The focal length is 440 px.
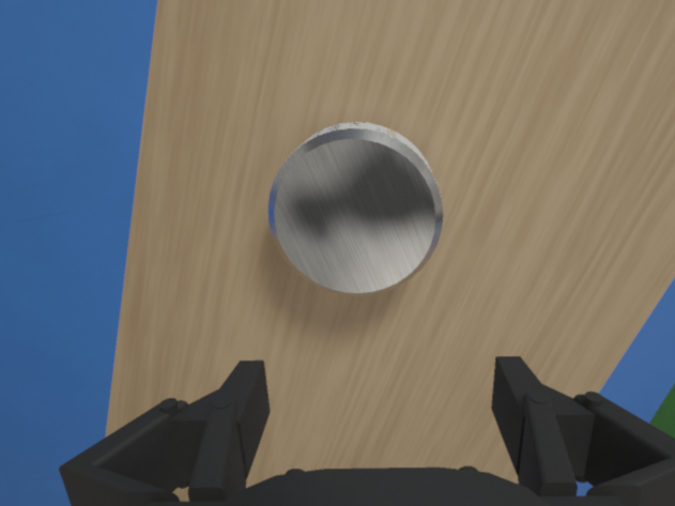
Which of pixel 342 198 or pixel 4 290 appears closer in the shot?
pixel 342 198

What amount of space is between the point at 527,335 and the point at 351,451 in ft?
0.487

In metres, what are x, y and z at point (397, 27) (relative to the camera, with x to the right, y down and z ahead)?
(0.029, -0.107, 0.209)

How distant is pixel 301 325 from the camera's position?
278 millimetres

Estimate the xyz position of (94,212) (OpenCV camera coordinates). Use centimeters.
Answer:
(-13.6, -2.3, 26.3)

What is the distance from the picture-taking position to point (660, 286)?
0.801 feet

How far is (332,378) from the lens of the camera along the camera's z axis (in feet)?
0.955

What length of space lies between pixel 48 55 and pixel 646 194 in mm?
315

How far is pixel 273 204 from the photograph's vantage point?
21.3cm

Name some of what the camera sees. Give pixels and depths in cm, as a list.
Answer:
- can (355, 210): 20.9 cm

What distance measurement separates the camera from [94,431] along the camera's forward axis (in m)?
0.328

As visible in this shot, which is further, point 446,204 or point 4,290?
point 4,290

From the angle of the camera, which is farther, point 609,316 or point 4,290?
point 4,290

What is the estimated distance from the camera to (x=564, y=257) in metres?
0.243

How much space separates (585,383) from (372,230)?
0.183m

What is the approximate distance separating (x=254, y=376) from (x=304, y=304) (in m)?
0.131

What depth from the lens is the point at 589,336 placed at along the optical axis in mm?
261

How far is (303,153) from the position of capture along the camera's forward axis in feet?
0.664
